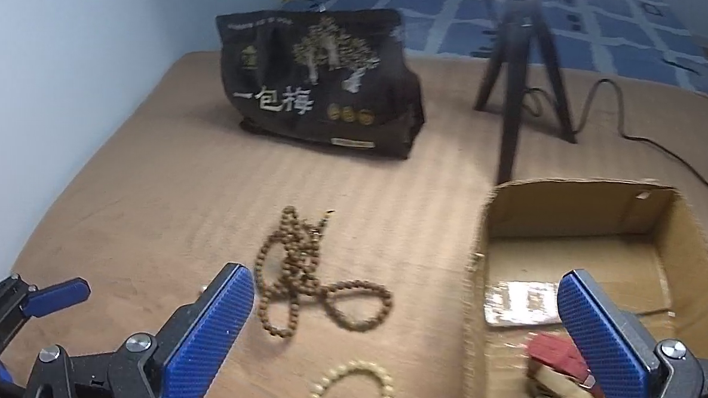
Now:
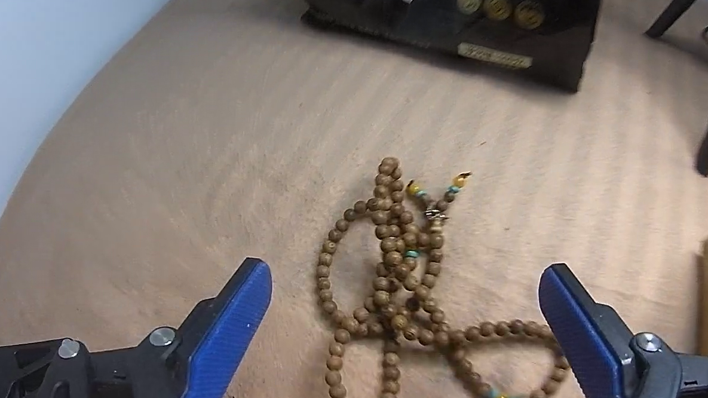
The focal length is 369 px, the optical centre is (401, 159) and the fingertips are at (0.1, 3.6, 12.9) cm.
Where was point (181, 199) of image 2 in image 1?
[167, 241]
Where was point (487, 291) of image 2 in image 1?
[343, 269]
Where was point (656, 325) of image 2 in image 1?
[449, 283]
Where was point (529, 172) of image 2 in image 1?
[369, 207]
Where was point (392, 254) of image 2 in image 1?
[293, 256]
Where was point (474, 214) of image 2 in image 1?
[337, 232]
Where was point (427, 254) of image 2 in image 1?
[311, 253]
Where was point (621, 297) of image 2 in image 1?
[423, 268]
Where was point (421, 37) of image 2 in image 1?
[310, 135]
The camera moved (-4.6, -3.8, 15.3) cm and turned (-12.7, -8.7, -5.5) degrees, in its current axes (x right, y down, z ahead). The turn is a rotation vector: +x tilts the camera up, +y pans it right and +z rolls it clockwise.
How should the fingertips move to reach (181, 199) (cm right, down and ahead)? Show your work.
Match in image 1: (167, 241)
Lens distortion: too large to triangulate
Estimated depth ≈ 21.0 cm
Right of the camera ≈ -14.4 cm
Down from the camera ≈ 2.6 cm
From the fingertips = (right, down, depth) - fingertips = (-14.4, 2.6, 21.0) - (0.1, 3.6, 12.9) = (-14.5, -1.0, 8.1) cm
If I closed now, would that point be between the fingertips? no
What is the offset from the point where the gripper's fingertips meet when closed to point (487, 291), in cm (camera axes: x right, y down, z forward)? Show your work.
Match in image 1: (343, 269)
Lens distortion: small
Corrected for the turn = (343, 269) rotated by (12.7, 8.7, 5.5) degrees = (395, 180)
Shift in y = 180 - 291 = -111 px
Pixels from centre = 180 - 159 = 21 px
Depth = (focal length · move down - pixels from centre · move ahead) / shift = (369 · (-3.8) - 21 · 15.3) / (-111) = (-1402.2 - 321.3) / (-111) = -1723.5 / (-111) = 15.5 cm
Right of the camera ≈ 3.9 cm
Down from the camera ≈ 5.9 cm
From the fingertips = (right, down, depth) - fingertips = (3.9, 5.9, 15.5) - (0.1, 3.6, 12.9) = (3.8, 2.3, 2.6) cm
If I closed now, would that point be between the fingertips? no
